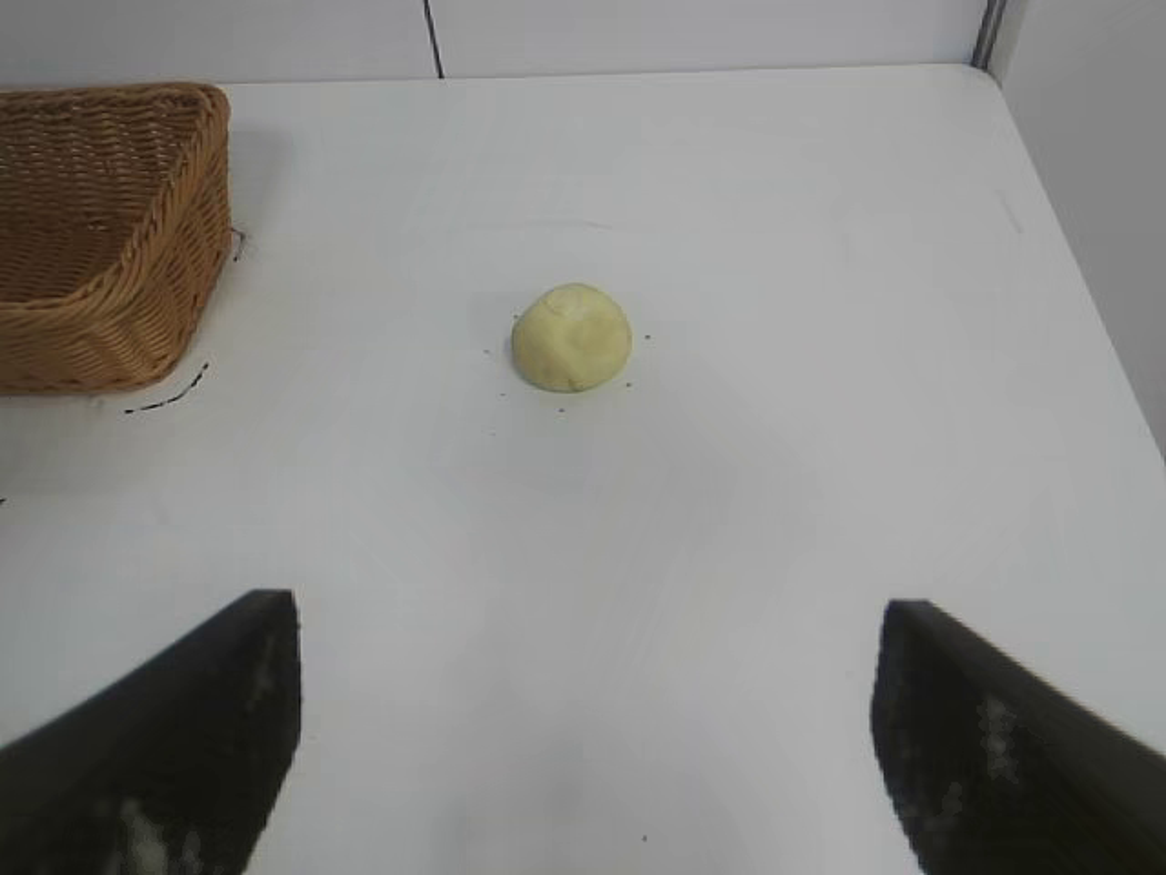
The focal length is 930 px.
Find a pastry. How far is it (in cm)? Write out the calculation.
Pixel: (569, 339)
Edges: (511, 338), (633, 338)
Size in pixels = 633 - 511 = 122 px
Physical size ≈ 6.4 cm
Distance from the camera = focal length × physical size / size in pixels = 930 × 6.4 / 122 = 48.8 cm
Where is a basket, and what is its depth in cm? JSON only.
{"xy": [101, 236], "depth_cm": 57.7}
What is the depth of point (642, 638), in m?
0.386
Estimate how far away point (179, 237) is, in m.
0.481
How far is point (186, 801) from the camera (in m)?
0.090
